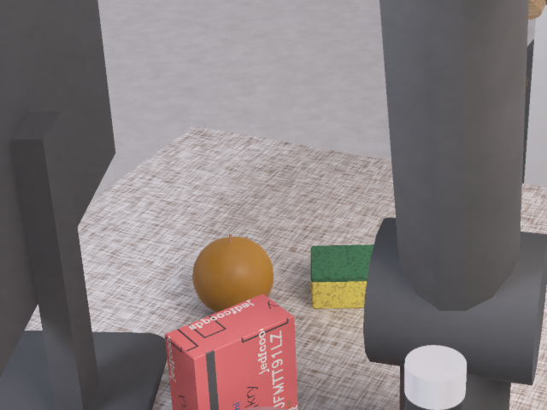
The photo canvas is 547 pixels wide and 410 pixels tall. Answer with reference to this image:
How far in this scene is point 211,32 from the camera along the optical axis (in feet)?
14.656

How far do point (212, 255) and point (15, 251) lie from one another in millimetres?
270

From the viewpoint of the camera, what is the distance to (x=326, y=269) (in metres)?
1.135

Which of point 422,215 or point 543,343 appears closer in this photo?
point 422,215

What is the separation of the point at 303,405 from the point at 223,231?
340 mm

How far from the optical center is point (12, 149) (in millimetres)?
866

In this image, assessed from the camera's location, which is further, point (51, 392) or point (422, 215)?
point (51, 392)

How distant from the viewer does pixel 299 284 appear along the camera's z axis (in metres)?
1.185

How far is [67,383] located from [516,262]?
1.373 feet

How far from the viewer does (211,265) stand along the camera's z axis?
1.100 m

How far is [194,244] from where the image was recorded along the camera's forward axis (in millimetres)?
1270

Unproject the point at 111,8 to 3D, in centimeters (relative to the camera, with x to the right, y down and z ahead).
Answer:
(-69.6, -84.2, 479.1)

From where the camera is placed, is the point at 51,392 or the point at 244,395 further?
the point at 51,392

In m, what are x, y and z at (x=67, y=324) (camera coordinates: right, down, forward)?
(-0.172, 0.100, 0.935)

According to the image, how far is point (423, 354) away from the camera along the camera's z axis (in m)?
0.552

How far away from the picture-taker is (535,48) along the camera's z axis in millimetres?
1954

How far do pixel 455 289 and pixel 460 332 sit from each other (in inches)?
1.45

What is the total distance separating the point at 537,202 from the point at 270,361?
24.13 inches

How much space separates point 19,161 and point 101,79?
282 millimetres

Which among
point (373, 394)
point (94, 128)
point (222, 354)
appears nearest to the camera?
point (222, 354)

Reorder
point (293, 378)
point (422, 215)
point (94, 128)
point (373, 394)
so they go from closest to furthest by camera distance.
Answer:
point (422, 215)
point (293, 378)
point (373, 394)
point (94, 128)

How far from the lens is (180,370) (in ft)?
2.609

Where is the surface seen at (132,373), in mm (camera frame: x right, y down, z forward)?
(-131, 157, 1038)
